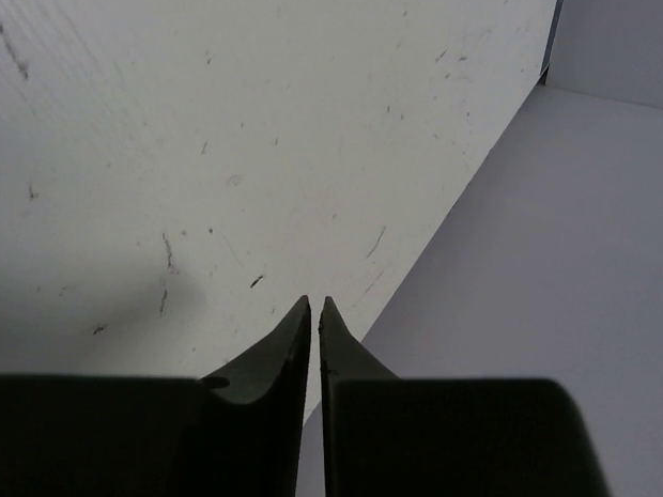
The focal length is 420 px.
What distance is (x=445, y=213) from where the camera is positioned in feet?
1.399

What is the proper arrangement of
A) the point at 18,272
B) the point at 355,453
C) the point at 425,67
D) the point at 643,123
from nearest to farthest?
the point at 355,453 < the point at 18,272 < the point at 425,67 < the point at 643,123

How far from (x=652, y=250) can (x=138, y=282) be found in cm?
50.0

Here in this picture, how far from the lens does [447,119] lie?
33.4cm

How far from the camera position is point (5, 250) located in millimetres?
112

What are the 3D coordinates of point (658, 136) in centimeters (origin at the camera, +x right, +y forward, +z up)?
(41.4, 52.6, 14.2)

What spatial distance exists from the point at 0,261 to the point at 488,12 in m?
0.343

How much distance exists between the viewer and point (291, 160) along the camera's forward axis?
0.195 metres

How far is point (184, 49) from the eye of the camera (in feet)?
0.430

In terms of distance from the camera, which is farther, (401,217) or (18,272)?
(401,217)

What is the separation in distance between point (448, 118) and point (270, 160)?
20.2 cm

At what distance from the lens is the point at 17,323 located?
121 millimetres

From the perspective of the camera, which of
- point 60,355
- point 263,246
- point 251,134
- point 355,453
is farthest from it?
point 263,246

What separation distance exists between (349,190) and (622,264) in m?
0.352

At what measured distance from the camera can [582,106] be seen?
1.903ft

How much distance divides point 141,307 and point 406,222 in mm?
239

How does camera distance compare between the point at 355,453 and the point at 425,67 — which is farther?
the point at 425,67

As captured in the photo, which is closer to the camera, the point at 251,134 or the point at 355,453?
the point at 355,453

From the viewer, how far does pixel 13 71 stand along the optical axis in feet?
0.323

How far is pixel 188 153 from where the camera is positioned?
0.148 meters

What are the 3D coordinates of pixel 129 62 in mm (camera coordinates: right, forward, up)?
(-57, 119, 53)

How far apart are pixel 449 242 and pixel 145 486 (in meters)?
0.482

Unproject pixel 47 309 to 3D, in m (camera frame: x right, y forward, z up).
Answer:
(-0.087, 0.127, -0.019)
